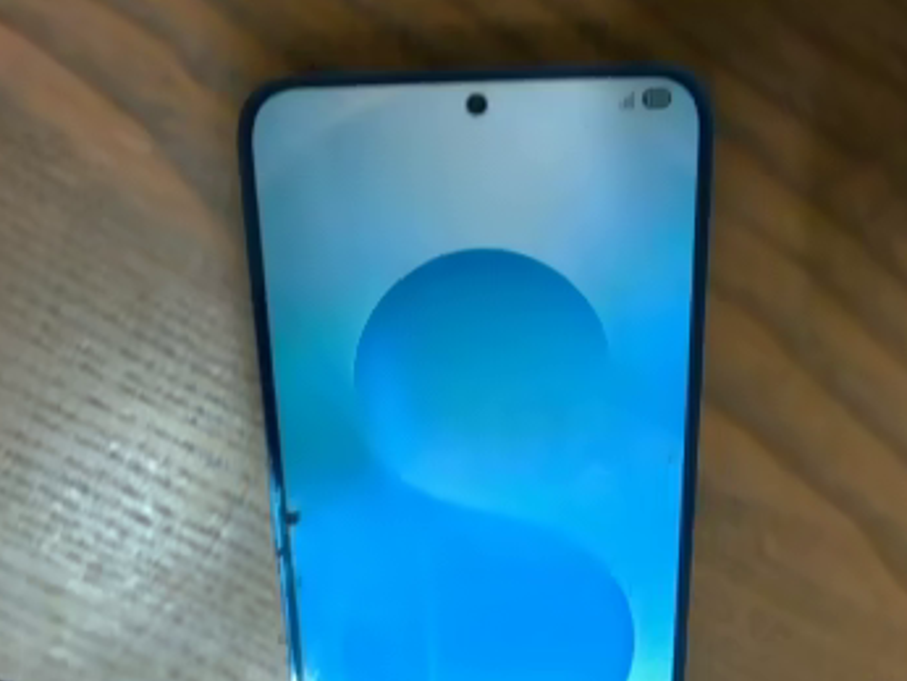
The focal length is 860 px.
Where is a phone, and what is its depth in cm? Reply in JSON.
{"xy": [481, 205], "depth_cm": 13.9}
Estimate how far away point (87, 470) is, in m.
0.16
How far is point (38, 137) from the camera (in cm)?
14.1
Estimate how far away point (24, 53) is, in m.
0.14
